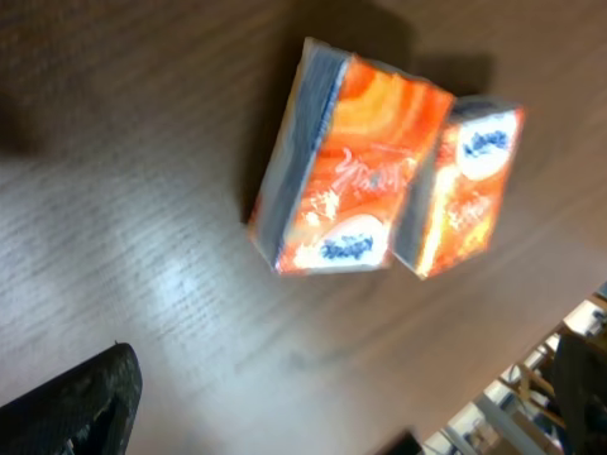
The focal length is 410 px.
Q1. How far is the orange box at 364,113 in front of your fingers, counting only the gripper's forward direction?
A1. 5.8 centimetres from the fingertips.

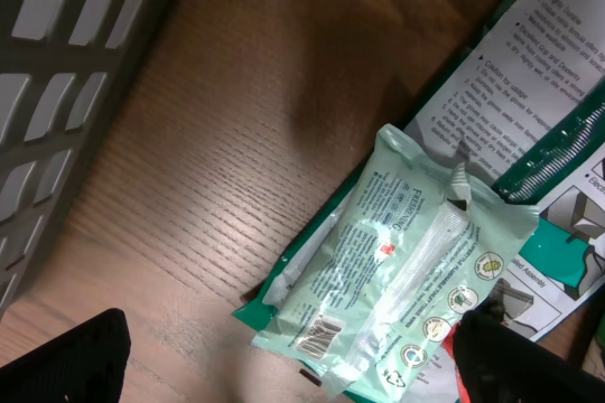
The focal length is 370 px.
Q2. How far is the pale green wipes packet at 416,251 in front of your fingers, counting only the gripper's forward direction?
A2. 6.5 centimetres from the fingertips.

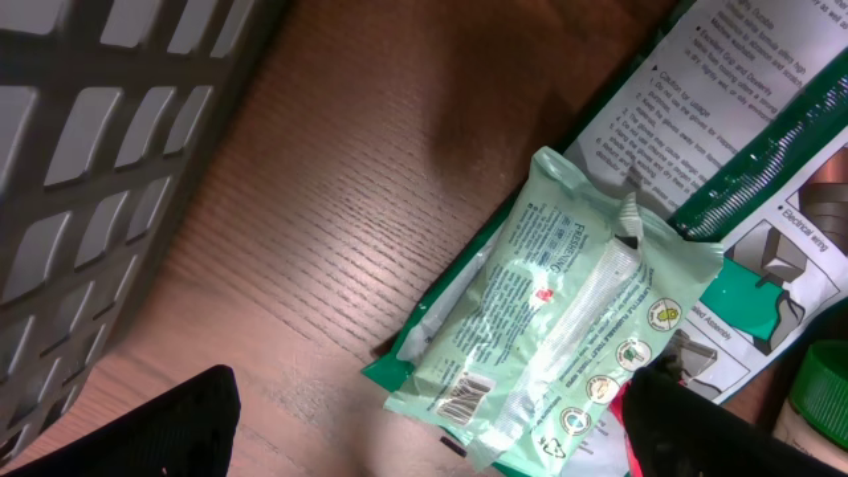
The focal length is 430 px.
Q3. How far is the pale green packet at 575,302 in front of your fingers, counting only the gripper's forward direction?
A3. 6.5 centimetres from the fingertips.

